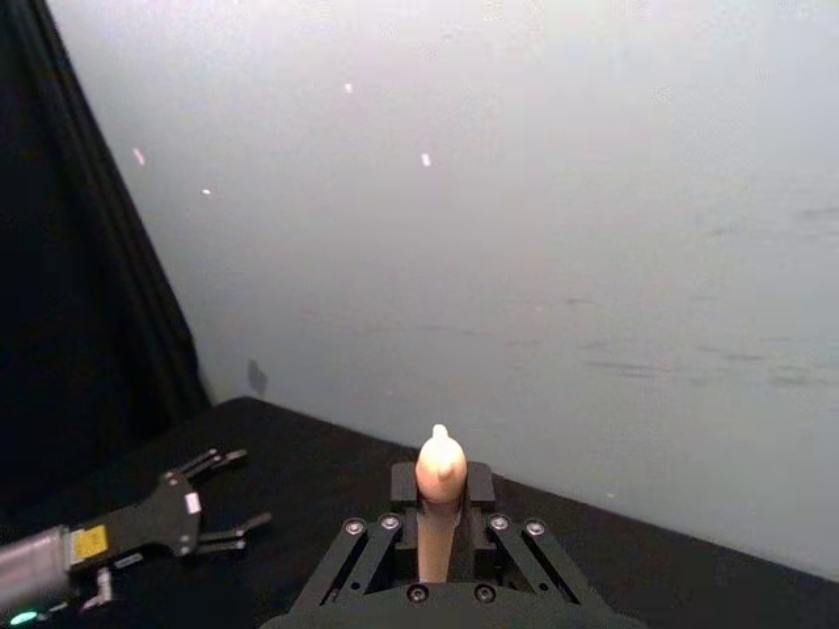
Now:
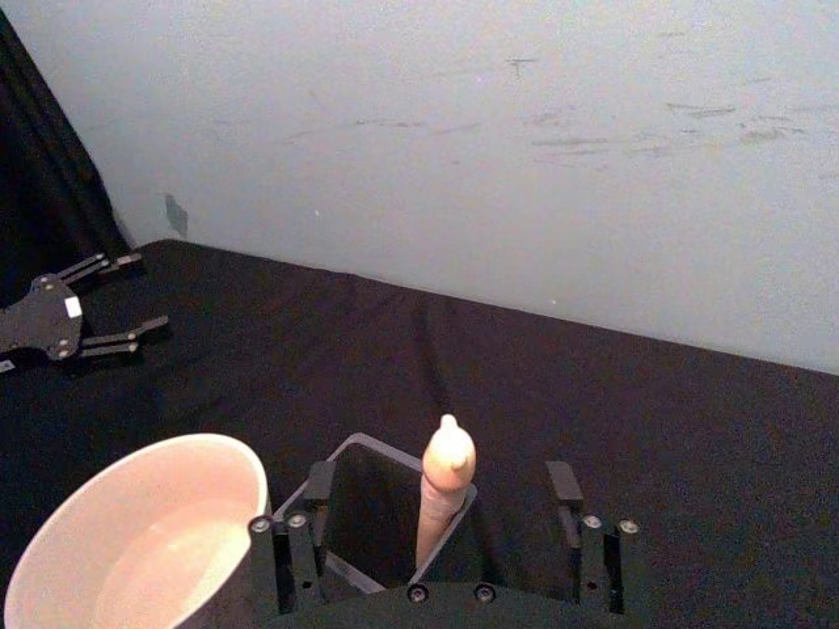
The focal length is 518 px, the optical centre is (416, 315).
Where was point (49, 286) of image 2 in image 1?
[173, 481]
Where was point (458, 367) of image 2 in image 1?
hidden
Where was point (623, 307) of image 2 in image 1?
[678, 507]
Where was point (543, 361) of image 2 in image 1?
[604, 559]
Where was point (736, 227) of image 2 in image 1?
[777, 451]
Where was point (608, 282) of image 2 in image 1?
[662, 484]
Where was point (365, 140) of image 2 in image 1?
[436, 342]
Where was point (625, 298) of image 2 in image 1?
[679, 499]
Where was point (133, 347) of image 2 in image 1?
[240, 545]
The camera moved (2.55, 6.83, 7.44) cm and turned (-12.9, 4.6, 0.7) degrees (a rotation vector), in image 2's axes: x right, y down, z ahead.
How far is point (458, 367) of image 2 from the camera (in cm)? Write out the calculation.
Match in image 1: hidden, so can't triangulate
Depth by eye ≈ 43.8 cm
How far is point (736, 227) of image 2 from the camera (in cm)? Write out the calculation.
Match in image 1: (777, 451)
Lens distortion: small
With the camera's turn undone = (777, 451) rotated by (12.9, -4.6, -0.7) degrees = (709, 324)
Parallax in y = 324 - 227 = 97 px
Pixels from centre = 324 - 315 = 9 px
Depth = (focal length · move down - pixels from centre · move ahead) / parallax = (518 · 6.83 - 9 · 7.44) / 97 = (3537.94 - 66.96) / 97 = 3470.98 / 97 = 35.8 cm
